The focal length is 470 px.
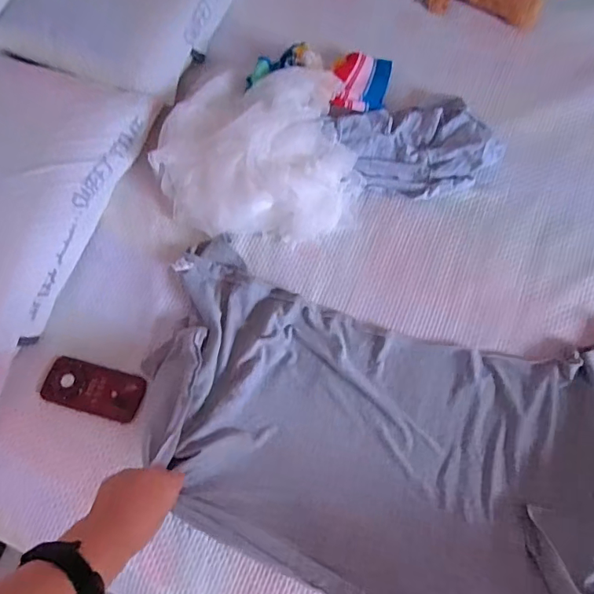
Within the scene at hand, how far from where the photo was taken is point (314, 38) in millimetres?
1131

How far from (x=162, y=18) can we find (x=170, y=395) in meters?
0.836

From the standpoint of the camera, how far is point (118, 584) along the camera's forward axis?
728 mm

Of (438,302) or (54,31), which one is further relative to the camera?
(54,31)

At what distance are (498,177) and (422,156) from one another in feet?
0.527

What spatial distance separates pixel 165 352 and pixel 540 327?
26.65 inches

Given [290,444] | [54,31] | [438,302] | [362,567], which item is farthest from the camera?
[54,31]

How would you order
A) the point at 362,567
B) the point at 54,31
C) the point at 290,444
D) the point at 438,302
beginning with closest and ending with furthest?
the point at 362,567, the point at 290,444, the point at 438,302, the point at 54,31

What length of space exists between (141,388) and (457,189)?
2.350 ft

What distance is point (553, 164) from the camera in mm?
968

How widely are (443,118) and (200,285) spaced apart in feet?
1.976

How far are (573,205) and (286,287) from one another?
59.8cm

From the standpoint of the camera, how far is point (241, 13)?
110.4 centimetres

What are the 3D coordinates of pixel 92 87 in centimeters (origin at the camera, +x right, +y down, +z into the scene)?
(-42.7, -43.7, 98.0)

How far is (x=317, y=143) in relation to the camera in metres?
0.907

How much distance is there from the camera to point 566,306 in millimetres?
857

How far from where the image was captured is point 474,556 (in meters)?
0.678

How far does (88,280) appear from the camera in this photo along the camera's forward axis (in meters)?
0.914

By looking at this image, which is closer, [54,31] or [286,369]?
[286,369]

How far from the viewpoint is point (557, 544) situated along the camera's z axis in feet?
2.218

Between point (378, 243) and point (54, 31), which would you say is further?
point (54, 31)

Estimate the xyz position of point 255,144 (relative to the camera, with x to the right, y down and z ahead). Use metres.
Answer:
(-0.075, -0.279, 0.857)

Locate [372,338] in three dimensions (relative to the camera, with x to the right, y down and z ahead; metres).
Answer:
(0.136, 0.074, 0.846)
